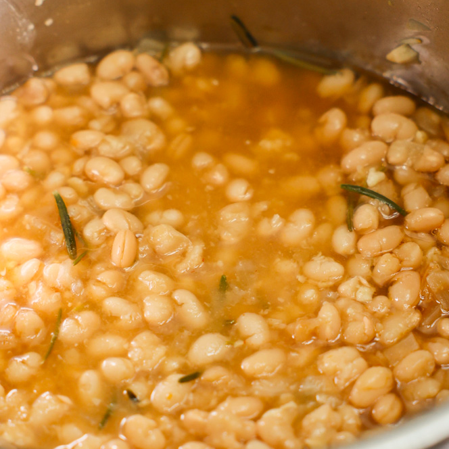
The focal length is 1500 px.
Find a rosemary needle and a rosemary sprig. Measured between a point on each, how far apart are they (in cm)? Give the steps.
Rosemary needle: at (66, 227), depth ≈ 38.3 cm
Rosemary sprig: at (372, 195), depth ≈ 38.9 cm
Offset across the image ≈ 7.9 cm
Depth offset = 38.9 − 38.3 = 0.6 cm
Total distance = √(offset across the image² + depth offset²) = √(7.9² + 0.6²) = 7.9 cm
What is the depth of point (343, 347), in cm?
36.0
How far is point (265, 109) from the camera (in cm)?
41.7
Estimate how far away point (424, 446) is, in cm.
26.2
